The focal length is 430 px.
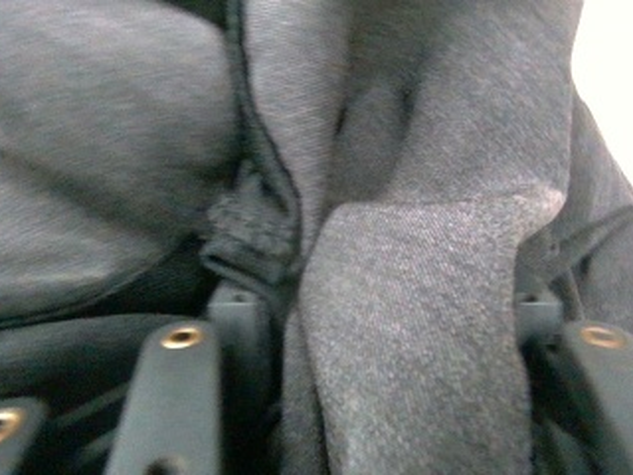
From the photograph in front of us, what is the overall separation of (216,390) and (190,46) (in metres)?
0.07

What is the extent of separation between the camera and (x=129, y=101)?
91 millimetres

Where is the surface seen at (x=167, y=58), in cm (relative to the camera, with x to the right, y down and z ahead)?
(-3.1, -3.7, 9.0)

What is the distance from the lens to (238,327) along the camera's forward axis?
8.0cm

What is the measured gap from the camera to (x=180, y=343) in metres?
0.07

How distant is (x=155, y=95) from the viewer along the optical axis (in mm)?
91

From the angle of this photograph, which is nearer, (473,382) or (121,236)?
(473,382)

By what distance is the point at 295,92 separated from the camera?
9.0 cm

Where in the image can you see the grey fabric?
(412,327)

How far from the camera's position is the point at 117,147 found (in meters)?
0.09

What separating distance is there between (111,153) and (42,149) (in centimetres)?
1.4

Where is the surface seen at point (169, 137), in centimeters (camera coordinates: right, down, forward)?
(-3.2, -2.1, 9.3)

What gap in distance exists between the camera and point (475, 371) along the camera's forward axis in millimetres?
66

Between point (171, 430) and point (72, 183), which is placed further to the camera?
point (72, 183)

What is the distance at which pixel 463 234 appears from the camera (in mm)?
73

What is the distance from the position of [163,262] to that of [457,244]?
0.06 meters

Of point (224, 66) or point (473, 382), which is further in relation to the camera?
point (224, 66)
